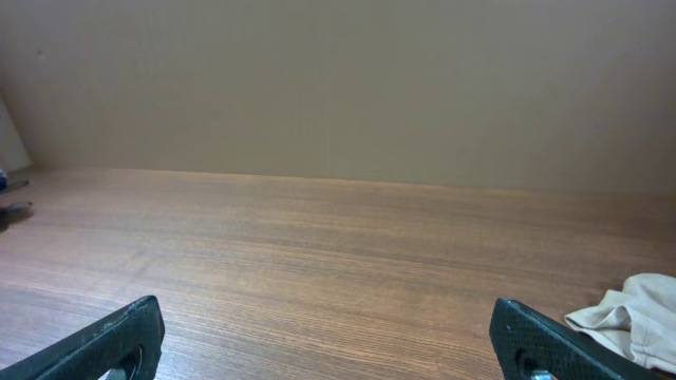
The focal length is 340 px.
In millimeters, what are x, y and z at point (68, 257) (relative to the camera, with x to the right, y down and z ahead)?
(-373, 96, 474)

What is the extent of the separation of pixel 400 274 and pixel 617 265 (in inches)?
9.73

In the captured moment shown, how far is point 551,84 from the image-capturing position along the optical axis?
1.649 feet

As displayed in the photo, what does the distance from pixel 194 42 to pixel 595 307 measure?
2.297ft

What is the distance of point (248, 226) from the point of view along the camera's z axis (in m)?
0.52

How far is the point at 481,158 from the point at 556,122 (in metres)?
0.12

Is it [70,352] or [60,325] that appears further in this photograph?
[60,325]

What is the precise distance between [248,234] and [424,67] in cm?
37.4

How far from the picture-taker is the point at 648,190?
1.732 ft

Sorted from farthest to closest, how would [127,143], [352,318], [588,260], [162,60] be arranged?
[127,143] → [162,60] → [588,260] → [352,318]

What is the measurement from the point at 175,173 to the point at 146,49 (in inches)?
10.07

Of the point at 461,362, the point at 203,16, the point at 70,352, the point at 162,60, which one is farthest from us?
the point at 162,60

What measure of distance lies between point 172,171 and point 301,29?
1.421ft

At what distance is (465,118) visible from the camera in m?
0.56

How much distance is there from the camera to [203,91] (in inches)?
26.22

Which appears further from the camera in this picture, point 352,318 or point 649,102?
point 649,102

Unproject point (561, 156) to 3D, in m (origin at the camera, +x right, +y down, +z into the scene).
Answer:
(0.360, -0.051, 0.540)

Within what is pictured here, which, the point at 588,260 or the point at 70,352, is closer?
the point at 70,352

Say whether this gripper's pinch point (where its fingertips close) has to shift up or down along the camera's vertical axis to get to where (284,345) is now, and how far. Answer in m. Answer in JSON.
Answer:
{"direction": "down", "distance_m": 0.111}

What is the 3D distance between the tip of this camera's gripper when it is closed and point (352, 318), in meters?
0.27

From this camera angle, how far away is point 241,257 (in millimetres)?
450

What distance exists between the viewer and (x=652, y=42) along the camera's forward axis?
45.2cm

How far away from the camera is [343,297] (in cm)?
37.0

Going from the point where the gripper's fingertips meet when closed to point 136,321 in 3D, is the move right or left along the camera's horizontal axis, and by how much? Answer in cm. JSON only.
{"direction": "left", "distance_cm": 4.8}

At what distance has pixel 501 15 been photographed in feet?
1.58

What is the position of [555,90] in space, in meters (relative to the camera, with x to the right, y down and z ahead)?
(0.327, -0.146, 0.504)

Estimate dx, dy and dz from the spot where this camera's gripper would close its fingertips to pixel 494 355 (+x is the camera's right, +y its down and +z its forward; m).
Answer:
(0.138, 0.109, 0.198)
